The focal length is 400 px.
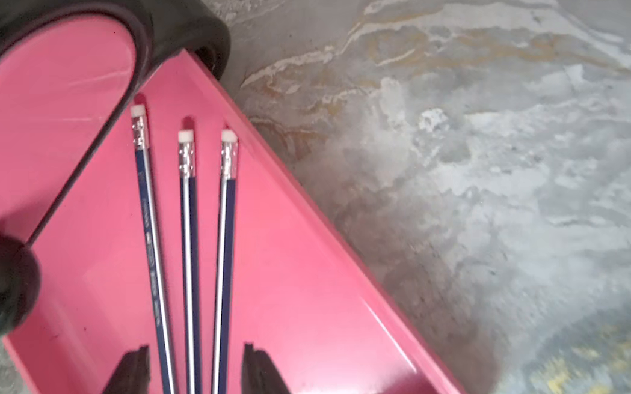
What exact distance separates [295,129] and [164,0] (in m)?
0.08

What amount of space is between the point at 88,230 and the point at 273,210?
0.10m

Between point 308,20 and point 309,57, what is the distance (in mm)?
15

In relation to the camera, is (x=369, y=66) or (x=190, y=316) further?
(x=190, y=316)

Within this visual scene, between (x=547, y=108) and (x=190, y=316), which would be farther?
(x=190, y=316)

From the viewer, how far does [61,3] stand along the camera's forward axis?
0.07m

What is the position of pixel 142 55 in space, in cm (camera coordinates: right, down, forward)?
(-5.3, -4.1, 11.3)

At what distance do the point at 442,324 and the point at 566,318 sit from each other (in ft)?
0.12

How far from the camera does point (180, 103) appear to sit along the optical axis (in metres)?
0.17

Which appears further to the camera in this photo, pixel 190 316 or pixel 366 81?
pixel 190 316

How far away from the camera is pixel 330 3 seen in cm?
16.8

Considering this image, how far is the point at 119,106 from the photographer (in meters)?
0.12

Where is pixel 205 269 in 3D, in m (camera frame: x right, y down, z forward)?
(-0.053, 0.032, 0.190)

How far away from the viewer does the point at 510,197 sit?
0.555ft

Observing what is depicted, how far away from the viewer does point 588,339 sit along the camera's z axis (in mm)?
173

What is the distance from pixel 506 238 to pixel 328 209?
0.06 metres

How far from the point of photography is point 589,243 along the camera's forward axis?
0.17 m

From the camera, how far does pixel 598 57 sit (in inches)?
6.14

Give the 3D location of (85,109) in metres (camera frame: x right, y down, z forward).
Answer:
(-0.069, -0.024, 0.106)

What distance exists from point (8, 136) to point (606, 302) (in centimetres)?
19.3

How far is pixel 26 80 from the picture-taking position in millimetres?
79
